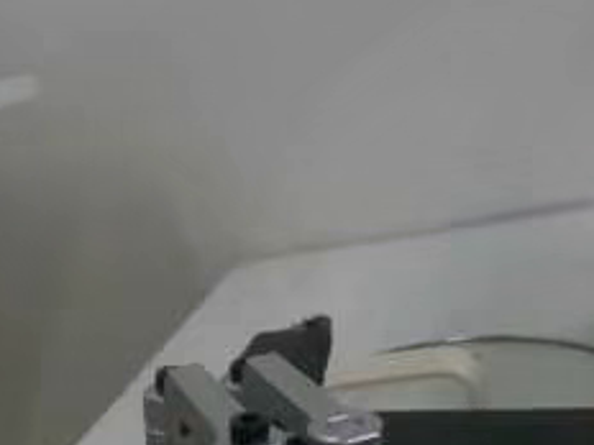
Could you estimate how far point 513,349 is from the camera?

50.6 cm

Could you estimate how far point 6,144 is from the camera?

83.9 cm

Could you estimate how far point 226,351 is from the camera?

61.7 cm

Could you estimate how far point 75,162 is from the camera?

82.6 cm

